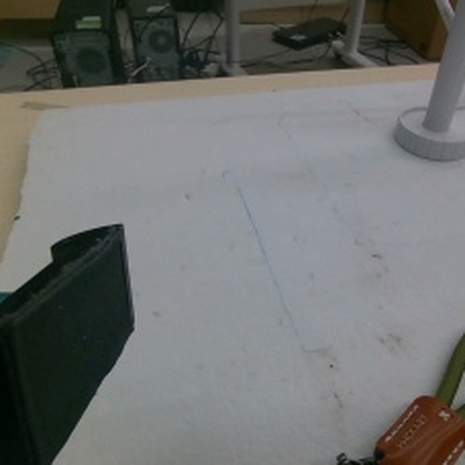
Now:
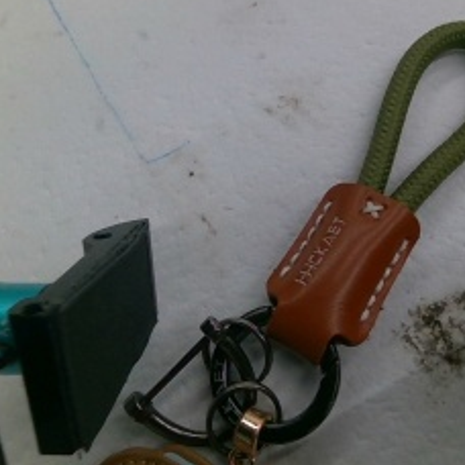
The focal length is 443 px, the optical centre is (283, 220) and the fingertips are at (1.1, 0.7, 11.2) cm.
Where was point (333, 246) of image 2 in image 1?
[420, 430]
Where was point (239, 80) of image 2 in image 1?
[365, 318]
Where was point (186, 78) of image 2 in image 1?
[334, 308]
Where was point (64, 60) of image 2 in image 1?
[263, 278]
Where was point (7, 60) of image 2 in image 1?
[231, 269]
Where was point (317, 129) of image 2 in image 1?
[410, 360]
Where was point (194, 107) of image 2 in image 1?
[337, 326]
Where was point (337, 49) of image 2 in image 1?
[426, 315]
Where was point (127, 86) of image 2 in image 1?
[299, 303]
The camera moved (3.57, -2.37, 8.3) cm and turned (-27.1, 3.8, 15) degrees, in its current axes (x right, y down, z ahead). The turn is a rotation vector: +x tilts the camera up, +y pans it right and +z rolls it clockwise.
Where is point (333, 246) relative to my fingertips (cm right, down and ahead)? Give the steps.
In image 1: (420, 430)
Lens distortion: small
Corrected for the turn = (420, 430) rotated by (27.1, -3.8, -15) degrees = (397, 173)
Shift in y = 173 - 246 = -73 px
Pixels from centre = 173 - 220 = -47 px
Depth = (focal length · move down - pixels from centre · move ahead) / shift = (443 · (-2.37) - (-47) · 8.3) / (-73) = (-1049.91 - (-390.1)) / (-73) = -659.81 / (-73) = 9.0 cm
Right of the camera = (x - centre x) · depth / focal length = (333 - 283) · 9.0 / 443 = 1.0 cm
Down from the camera = (y - centre y) · depth / focal length = (246 - 220) · 9.0 / 443 = 0.5 cm
Offset = (right, down, depth) - fingertips = (1.0, 0.5, 9.0) - (1.1, 0.7, 11.2) = (-0.1, -0.2, -2.2) cm
Between the fingers? yes
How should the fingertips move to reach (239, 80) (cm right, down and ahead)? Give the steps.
In image 1: (365, 318)
Lens distortion: small
Corrected for the turn = (365, 318) rotated by (27.1, -3.8, -15) degrees = (331, 86)
Shift in x = 331 - 239 = 92 px
Pixels from centre = 331 - 283 = 48 px
Depth = (focal length · move right - pixels from centre · move ahead) / shift = (443 · 3.57 - 48 · 8.3) / 92 = (1581.51 - 398.4) / 92 = 1183.11 / 92 = 12.9 cm
Right of the camera = (x - centre x) · depth / focal length = (239 - 283) · 12.9 / 443 = -1.3 cm
Down from the camera = (y - centre y) · depth / focal length = (80 - 220) · 12.9 / 443 = -4.1 cm
Offset = (right, down, depth) - fingertips = (-1.3, -4.1, 12.9) - (1.1, 0.7, 11.2) = (-2.4, -4.8, 1.7) cm
Between the fingers? no
